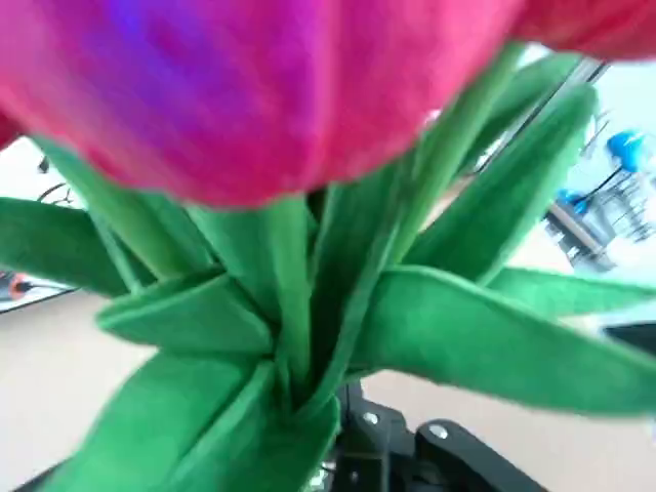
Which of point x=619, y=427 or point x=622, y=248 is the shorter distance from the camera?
point x=619, y=427
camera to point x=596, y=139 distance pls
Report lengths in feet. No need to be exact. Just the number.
5
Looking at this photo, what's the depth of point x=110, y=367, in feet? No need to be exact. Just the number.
2
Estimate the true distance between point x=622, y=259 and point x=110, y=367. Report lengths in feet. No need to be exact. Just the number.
5
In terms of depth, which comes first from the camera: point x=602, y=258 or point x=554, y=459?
point x=554, y=459
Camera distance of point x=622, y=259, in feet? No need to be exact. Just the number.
5
